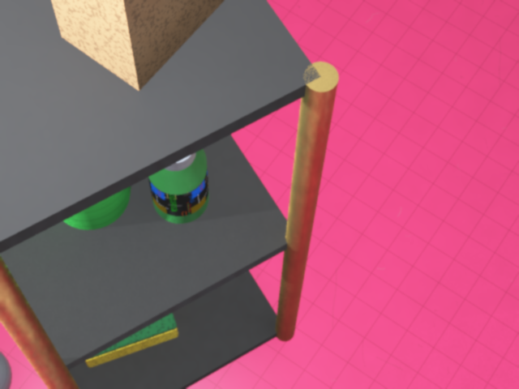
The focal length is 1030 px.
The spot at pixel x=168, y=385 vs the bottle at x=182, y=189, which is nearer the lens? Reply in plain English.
Between the bottle at x=182, y=189 and the spot at pixel x=168, y=385, the nearer to the camera turns out to be the bottle at x=182, y=189.
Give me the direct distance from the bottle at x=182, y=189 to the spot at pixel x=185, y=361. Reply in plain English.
In the real scene, the bottle at x=182, y=189 and the spot at pixel x=185, y=361 are separated by 31.3 centimetres, point to point.
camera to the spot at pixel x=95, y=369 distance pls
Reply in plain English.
The distance from the camera to the spot at pixel x=95, y=369 is 100.7 centimetres.
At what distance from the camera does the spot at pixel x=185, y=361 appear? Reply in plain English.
The camera sees the spot at pixel x=185, y=361 at a depth of 101.2 centimetres.
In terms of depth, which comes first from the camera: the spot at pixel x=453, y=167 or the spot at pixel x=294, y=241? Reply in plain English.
Depth-wise, of the spot at pixel x=453, y=167 and the spot at pixel x=294, y=241, the nearer is the spot at pixel x=294, y=241.
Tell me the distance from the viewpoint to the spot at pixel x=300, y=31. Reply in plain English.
From where the picture was taken, the spot at pixel x=300, y=31 is about 118.8 centimetres away.
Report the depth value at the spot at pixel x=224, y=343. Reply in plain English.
The depth at the spot at pixel x=224, y=343 is 102.1 centimetres.
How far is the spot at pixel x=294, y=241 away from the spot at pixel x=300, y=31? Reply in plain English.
The actual distance between the spot at pixel x=294, y=241 and the spot at pixel x=300, y=31 is close to 45.9 centimetres.
